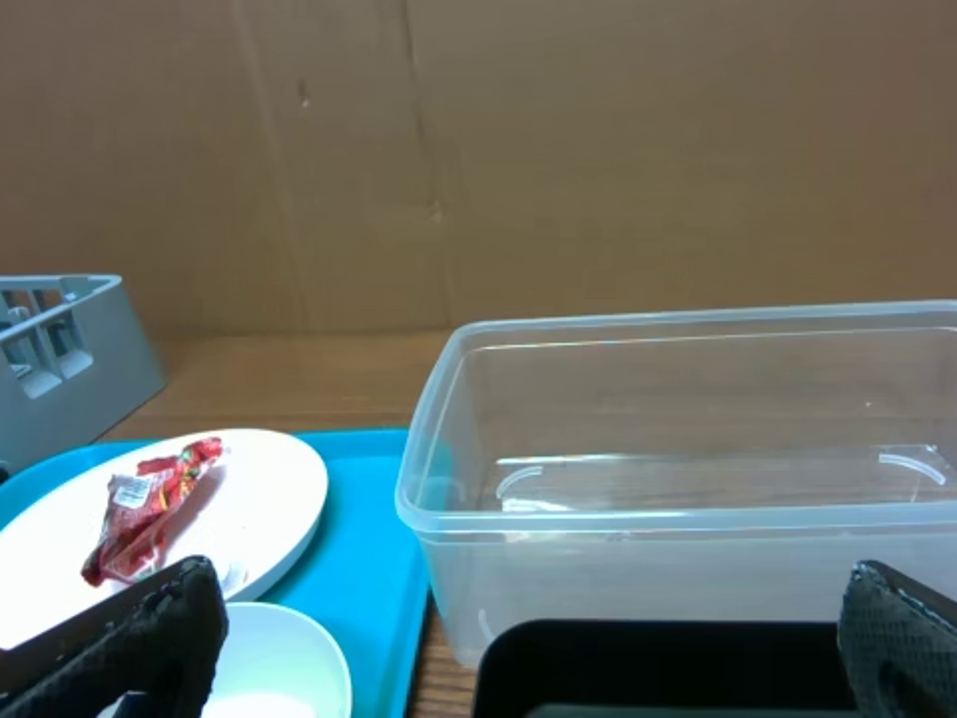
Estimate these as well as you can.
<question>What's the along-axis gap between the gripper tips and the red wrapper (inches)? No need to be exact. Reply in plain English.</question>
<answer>The approach depth from the fingertips to the red wrapper is about 10 in.</answer>
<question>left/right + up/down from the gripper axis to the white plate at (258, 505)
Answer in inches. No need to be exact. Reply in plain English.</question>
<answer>Aligning the claw with the white plate at (258, 505) in the end effector's frame takes 7 in left and 7 in down.</answer>
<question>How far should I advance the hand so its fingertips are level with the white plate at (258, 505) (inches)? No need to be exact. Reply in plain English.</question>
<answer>The forward distance from the fingertips along the tool axis to the white plate at (258, 505) is 10 in.</answer>
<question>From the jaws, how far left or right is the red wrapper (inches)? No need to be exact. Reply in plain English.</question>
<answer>The horizontal offset in the image from the tool tip to the red wrapper is 9 in left.</answer>
